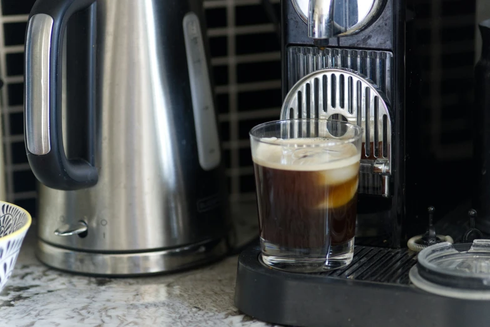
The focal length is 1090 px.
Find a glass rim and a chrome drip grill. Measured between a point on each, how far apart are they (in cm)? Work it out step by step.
Glass rim: pixel (308, 119), depth ≈ 83.2 cm
Chrome drip grill: pixel (352, 109), depth ≈ 82.9 cm
Difference across the image ≈ 3.3 cm
Depth difference = 83.2 − 82.9 = 0.3 cm
Total distance = √(difference across the image² + depth difference²) = √(3.3² + 0.3²) = 3.3 cm
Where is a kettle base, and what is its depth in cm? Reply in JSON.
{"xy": [131, 258], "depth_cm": 89.6}
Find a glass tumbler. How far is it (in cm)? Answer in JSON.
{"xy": [306, 192], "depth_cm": 78.3}
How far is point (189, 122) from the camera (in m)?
0.901
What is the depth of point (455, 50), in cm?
88.7
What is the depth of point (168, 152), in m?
0.887
